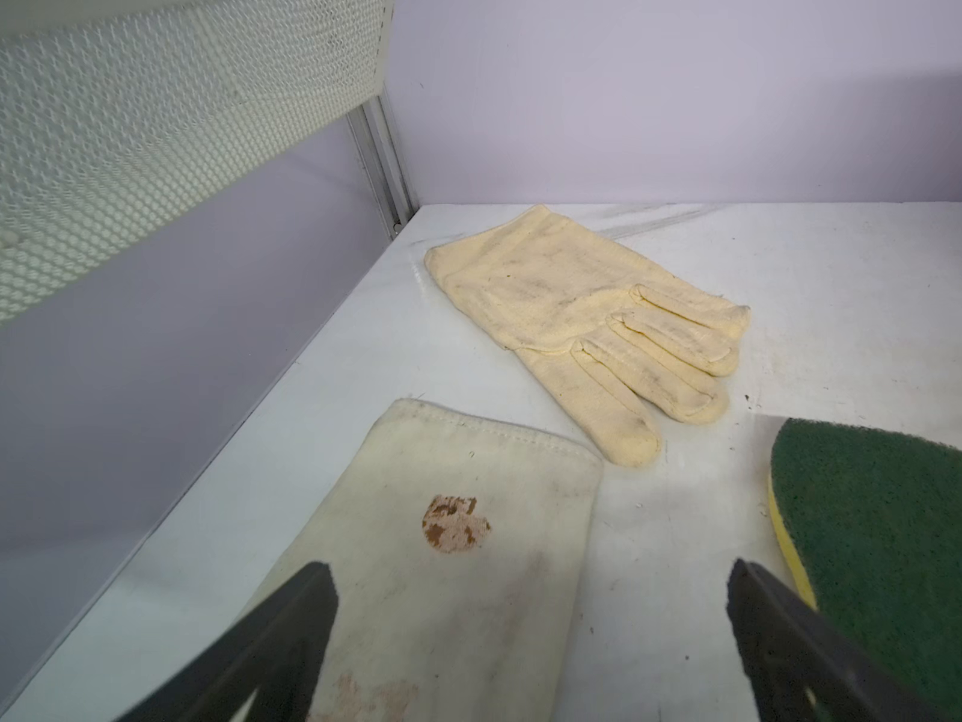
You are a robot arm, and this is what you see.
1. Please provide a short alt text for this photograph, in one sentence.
A cream work glove, a stained off-white fabric item and a green and yellow pad lie on a white surface.
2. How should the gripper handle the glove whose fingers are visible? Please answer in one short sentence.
It should pinch a fold of the soft fabric gently and lift it slowly, as the glove will bend and droop.
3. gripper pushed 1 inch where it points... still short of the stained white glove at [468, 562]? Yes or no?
yes
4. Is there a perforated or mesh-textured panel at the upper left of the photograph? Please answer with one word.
Yes
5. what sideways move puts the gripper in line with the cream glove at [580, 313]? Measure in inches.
1.2 right
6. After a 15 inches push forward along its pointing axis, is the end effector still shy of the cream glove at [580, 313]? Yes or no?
no
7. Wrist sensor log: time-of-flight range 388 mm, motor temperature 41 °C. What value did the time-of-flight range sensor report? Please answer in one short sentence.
The time-of-flight range sensor reported 388 mm.
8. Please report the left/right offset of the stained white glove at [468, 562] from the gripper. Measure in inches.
1.1 left
